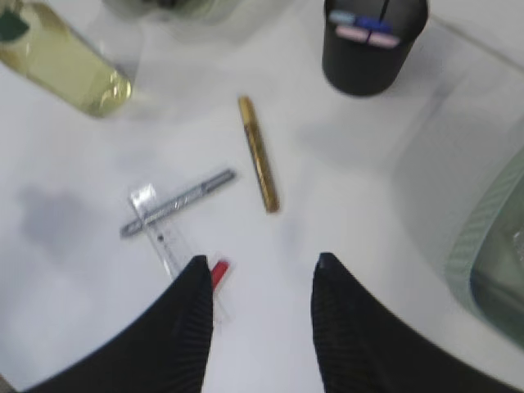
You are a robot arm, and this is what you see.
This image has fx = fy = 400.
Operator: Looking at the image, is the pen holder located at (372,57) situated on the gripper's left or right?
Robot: From the hand's current position, the pen holder is to the right.
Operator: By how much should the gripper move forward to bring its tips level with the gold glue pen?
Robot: Along the tool axis, the gold glue pen sits beyond the tool tip by 0.28 m.
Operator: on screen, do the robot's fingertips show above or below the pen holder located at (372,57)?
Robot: The robot's fingertips appear below the pen holder located at (372,57) in the picture.
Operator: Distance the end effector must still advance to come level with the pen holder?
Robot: The forward distance from the fingertips along the tool axis to the pen holder is 0.24 m.
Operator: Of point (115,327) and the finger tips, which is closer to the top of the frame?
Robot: The finger tips are closer to the top edge than point (115,327).
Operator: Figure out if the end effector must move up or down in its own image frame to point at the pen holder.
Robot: To line up on the pen holder, the camera view shows the gripper should go up.
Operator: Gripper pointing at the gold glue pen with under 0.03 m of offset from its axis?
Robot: No.
